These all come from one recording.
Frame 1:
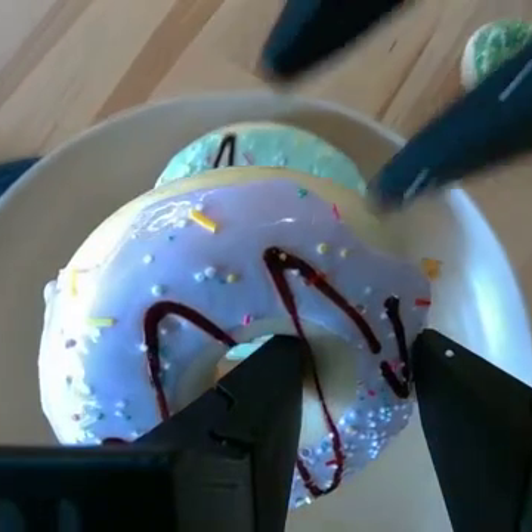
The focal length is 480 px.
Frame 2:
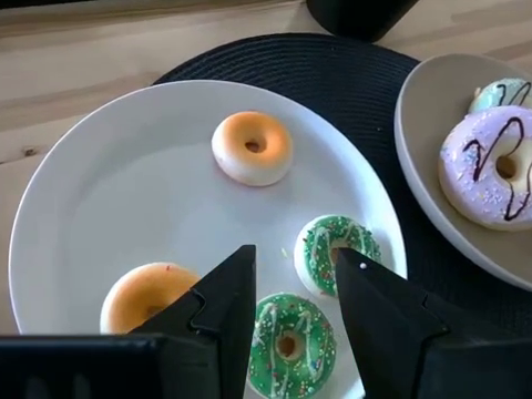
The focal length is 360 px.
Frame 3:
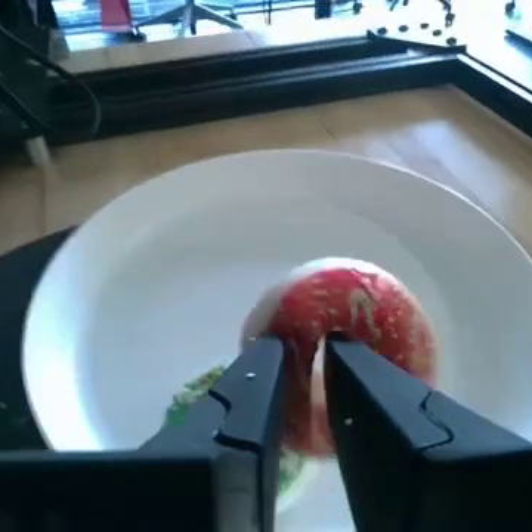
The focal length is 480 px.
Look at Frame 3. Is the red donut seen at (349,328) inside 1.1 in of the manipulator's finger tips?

yes

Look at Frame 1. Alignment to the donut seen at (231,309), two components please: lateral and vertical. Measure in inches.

1.1 in left; 0.7 in up

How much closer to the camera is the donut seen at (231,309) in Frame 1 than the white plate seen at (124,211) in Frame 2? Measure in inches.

4.2 in

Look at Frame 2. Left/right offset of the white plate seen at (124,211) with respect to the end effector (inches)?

3.6 in left

